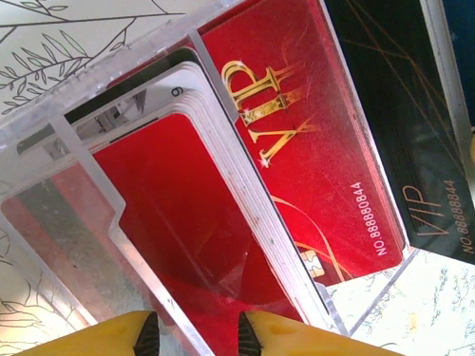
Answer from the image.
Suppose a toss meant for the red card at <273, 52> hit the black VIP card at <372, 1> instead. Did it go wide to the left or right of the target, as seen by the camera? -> right
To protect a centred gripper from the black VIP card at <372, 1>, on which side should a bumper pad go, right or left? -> right
